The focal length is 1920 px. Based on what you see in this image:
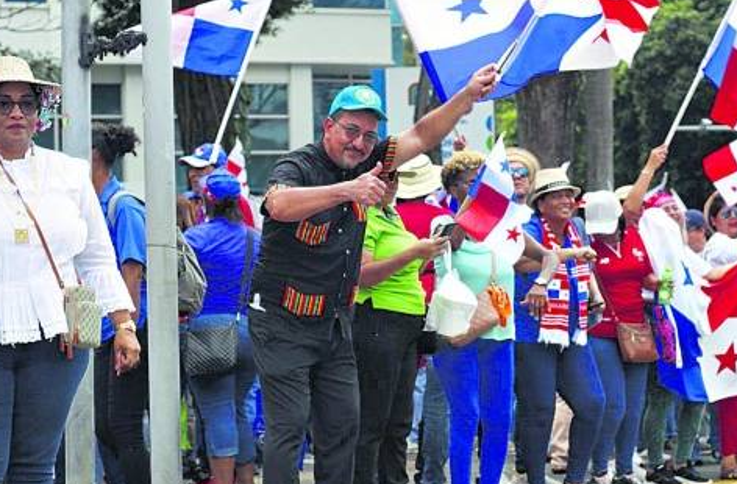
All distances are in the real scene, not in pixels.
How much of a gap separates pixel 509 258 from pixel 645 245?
5.52 ft

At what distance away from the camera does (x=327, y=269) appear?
7851mm

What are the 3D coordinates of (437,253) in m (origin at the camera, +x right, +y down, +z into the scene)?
(0.31, 0.05, 8.53)

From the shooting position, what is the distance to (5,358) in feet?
21.1

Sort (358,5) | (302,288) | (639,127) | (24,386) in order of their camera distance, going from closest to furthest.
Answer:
(24,386)
(302,288)
(358,5)
(639,127)

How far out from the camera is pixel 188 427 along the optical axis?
11.7m

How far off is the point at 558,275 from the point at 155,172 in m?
2.94

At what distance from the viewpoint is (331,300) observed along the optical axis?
787 cm

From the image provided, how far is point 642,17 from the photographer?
36.6ft

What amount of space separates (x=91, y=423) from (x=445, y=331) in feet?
6.23

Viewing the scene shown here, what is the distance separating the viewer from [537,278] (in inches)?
394

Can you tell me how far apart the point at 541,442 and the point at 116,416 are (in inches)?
88.9

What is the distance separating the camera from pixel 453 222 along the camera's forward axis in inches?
367

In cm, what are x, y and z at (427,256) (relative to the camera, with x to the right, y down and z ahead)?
(26, 7, 851)

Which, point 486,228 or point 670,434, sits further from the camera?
point 670,434

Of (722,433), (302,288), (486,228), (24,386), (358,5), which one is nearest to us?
(24,386)

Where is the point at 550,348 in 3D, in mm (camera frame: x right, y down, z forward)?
(953, 561, 10031)

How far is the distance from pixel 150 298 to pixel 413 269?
1401mm

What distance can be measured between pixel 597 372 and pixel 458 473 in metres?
1.47

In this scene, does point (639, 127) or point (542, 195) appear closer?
point (542, 195)

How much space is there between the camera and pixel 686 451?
38.6ft

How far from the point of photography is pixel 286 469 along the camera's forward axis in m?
7.77

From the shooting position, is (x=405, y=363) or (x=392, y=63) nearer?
(x=405, y=363)
